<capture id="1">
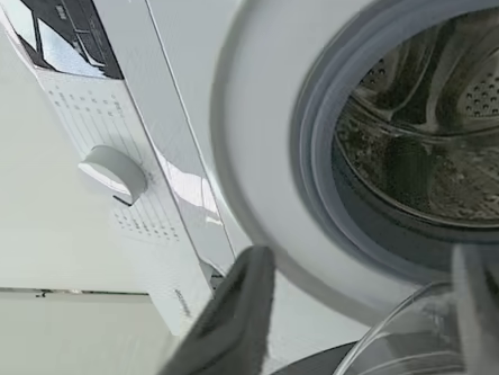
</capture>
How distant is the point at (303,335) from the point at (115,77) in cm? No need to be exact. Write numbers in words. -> thirty-five centimetres
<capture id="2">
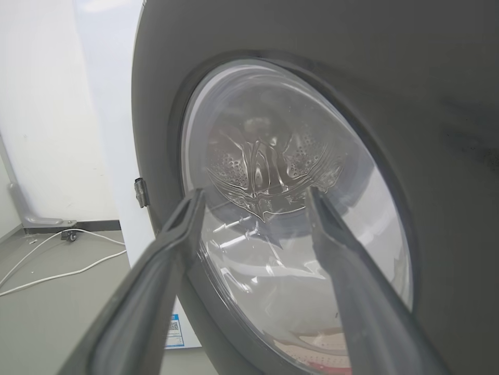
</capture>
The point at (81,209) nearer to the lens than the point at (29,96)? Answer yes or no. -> no
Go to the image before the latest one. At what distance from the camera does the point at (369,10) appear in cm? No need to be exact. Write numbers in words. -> thirty-six centimetres
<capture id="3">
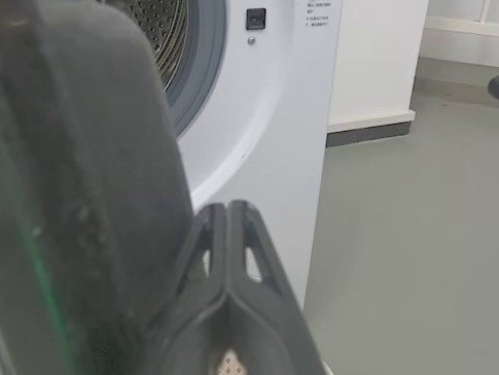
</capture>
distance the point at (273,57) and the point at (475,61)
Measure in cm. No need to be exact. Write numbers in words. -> one hundred sixty-five centimetres
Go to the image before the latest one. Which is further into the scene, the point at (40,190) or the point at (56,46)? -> the point at (40,190)
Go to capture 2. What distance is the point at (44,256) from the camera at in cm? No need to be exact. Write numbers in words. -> one hundred centimetres
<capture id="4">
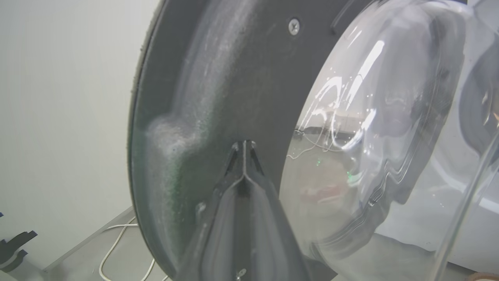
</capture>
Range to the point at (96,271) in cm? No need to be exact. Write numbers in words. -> sixty-one centimetres
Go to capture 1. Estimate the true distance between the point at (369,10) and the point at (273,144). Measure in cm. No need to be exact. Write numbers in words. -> fourteen centimetres
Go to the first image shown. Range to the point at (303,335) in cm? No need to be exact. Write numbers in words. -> sixty-three centimetres
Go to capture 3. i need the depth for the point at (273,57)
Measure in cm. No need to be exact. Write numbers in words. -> fifty-seven centimetres
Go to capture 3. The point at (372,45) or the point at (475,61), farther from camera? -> the point at (475,61)
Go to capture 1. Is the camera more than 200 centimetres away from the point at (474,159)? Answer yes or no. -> no
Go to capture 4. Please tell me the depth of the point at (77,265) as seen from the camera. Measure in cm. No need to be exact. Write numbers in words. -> sixty-three centimetres
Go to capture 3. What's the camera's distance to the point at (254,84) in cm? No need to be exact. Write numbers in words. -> fifty-seven centimetres
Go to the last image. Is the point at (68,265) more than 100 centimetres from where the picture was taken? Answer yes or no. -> no
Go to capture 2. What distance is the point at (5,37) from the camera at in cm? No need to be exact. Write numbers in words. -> eighty-three centimetres
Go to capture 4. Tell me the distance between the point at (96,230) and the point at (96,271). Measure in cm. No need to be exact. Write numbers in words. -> fifteen centimetres
